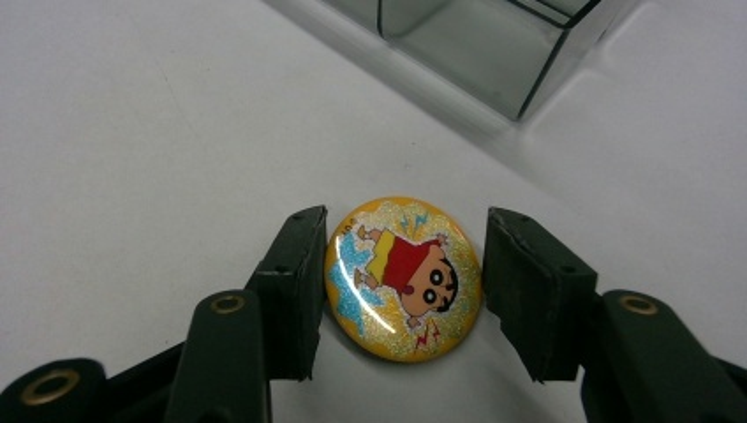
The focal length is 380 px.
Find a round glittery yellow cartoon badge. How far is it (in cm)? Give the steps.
Location: (400, 265)
Edges: (402, 198), (402, 360)
Size in pixels = 360 − 198 = 162 px
True size ≈ 3.9 cm
Distance = focal length × true size ÷ size in pixels = 380 × 3.9 ÷ 162 = 9.1 cm
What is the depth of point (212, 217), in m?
0.116
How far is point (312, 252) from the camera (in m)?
0.077
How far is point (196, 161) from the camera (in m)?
0.125
